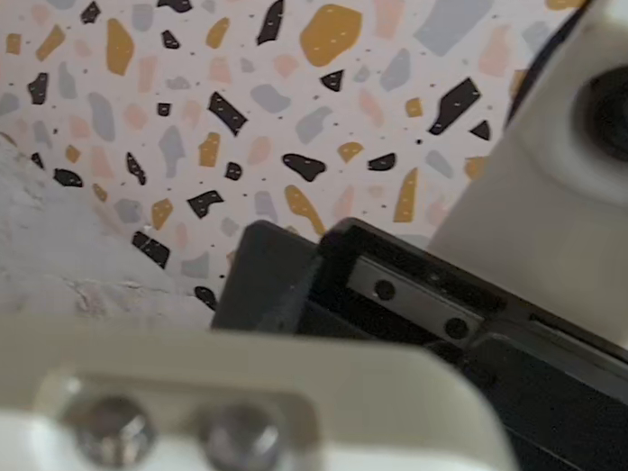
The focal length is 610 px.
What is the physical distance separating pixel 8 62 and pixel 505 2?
1.912 ft

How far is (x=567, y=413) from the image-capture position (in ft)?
0.507

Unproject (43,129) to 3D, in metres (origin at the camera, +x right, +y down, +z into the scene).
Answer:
(-0.364, -0.135, 0.765)

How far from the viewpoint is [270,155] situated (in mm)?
732

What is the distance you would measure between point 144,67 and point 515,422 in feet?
2.191

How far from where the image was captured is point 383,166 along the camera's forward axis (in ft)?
2.361

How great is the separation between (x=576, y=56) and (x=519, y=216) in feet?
0.144

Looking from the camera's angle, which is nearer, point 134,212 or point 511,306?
point 511,306

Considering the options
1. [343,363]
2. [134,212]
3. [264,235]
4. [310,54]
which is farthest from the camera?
[134,212]

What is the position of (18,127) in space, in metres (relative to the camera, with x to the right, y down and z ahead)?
(-0.404, -0.140, 0.769)

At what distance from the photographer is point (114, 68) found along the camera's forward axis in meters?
0.734

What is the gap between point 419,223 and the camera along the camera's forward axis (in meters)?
0.727

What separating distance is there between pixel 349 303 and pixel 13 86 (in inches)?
29.16

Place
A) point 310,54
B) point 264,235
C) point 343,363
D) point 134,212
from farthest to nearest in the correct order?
point 134,212, point 310,54, point 264,235, point 343,363

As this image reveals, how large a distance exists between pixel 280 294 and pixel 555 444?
0.230ft

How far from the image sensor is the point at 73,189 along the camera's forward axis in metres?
0.776

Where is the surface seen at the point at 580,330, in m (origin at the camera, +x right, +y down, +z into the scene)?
(0.061, 0.022, 0.169)

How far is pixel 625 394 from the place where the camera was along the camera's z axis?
0.153 meters

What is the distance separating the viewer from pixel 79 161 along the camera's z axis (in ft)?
2.518

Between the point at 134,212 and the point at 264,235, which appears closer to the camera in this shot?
the point at 264,235

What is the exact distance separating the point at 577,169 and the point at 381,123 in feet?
1.904

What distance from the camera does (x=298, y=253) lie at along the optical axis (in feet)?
0.520
